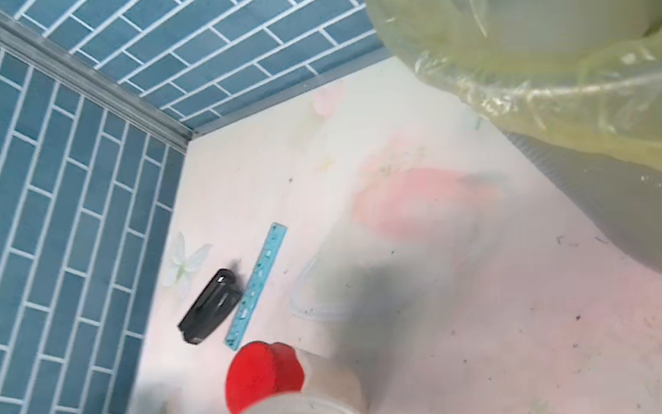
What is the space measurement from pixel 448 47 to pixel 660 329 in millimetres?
288

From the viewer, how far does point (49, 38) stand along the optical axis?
29.86 inches

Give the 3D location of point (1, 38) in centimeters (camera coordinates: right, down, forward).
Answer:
(-46.6, -22.0, 72.7)

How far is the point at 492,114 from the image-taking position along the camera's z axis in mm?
200

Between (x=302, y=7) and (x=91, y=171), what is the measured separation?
416mm

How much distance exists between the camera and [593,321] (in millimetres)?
417

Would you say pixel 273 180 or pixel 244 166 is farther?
pixel 244 166

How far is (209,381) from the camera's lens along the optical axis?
652 mm

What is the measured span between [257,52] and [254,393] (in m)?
0.465

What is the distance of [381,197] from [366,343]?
0.152 metres

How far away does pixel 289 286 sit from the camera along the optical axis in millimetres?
630

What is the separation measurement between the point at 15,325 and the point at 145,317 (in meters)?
0.206

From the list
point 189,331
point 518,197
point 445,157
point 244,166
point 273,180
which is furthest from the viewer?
point 244,166

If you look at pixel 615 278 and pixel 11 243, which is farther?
pixel 11 243

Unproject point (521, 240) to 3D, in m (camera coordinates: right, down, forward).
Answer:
(0.163, 0.030, 0.477)

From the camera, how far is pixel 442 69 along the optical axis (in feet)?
0.702

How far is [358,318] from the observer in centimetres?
54.8

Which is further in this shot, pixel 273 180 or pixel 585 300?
pixel 273 180

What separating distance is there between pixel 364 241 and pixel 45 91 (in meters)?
0.546

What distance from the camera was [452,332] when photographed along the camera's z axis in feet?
1.576

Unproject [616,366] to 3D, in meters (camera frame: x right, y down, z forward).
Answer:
(0.205, 0.110, 0.396)

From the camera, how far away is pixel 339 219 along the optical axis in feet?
2.034

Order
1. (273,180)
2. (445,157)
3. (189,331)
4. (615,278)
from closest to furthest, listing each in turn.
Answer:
(615,278) → (445,157) → (189,331) → (273,180)
